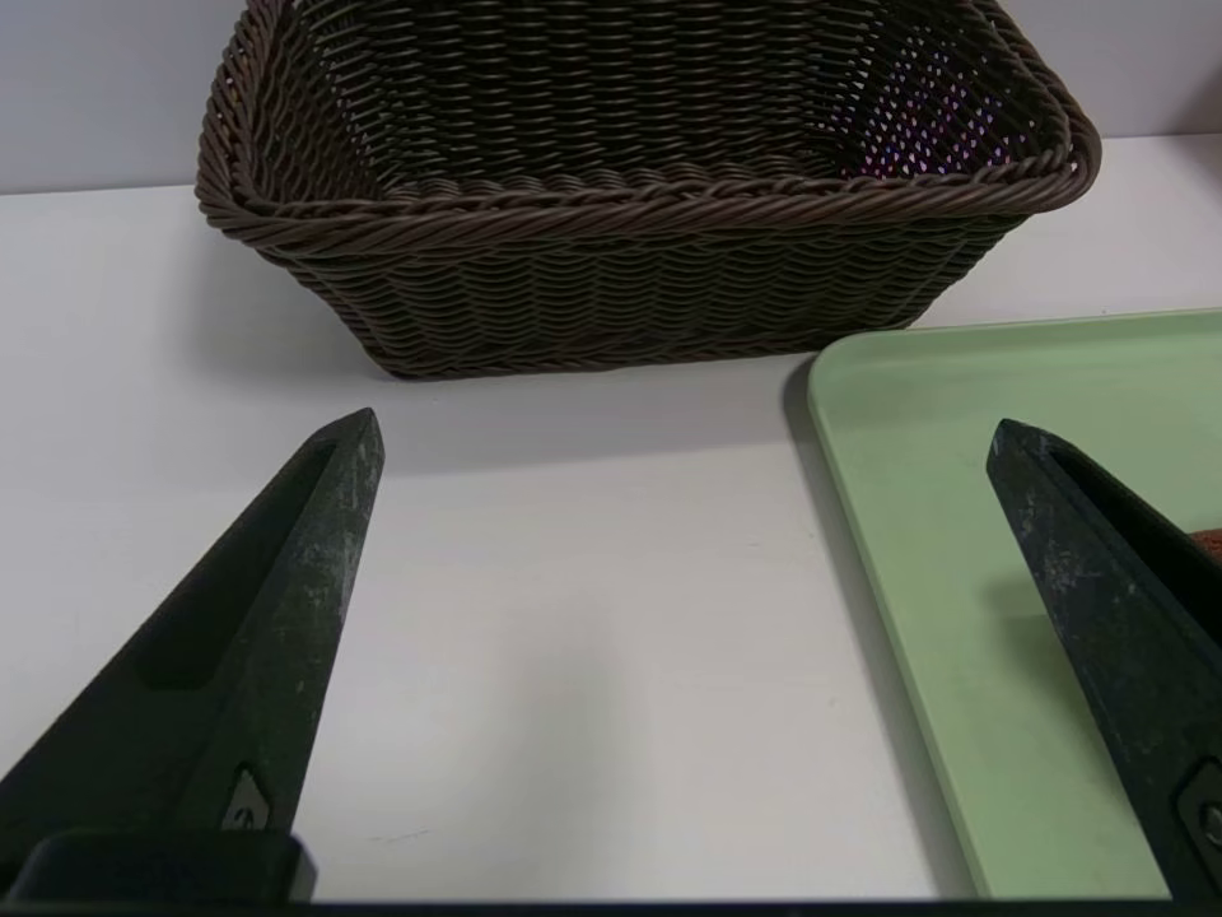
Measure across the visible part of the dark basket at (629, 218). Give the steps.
True size ≈ 28.0 cm
Opposite edges: (196, 188), (1085, 188)
Apparent size = 1085 − 196 = 889 px
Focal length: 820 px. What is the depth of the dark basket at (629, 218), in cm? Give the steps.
Distance from the camera = focal length × true size ÷ apparent size = 820 × 28.0 ÷ 889 = 25.8 cm
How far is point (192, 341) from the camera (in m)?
0.355
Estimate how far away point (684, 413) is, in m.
0.330
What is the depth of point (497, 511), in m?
0.299
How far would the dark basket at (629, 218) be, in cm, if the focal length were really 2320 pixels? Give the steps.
Distance from the camera = focal length × true size ÷ apparent size = 2320 × 28.0 ÷ 889 = 73.1 cm
